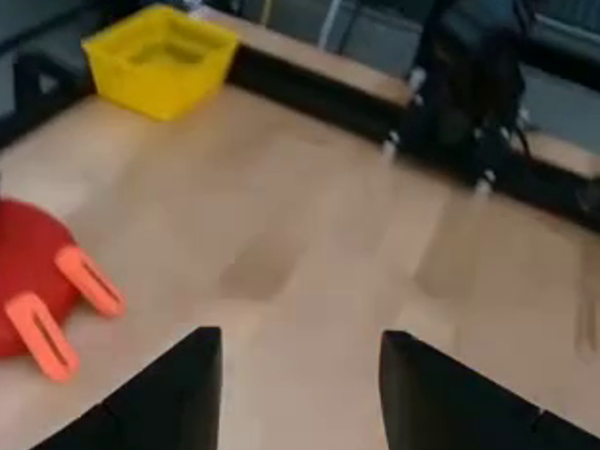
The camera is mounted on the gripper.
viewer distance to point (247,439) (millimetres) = 394
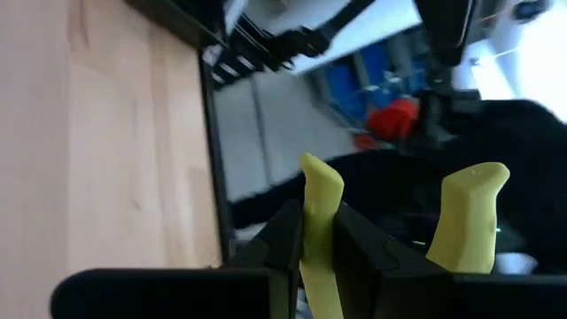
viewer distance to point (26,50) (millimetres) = 242
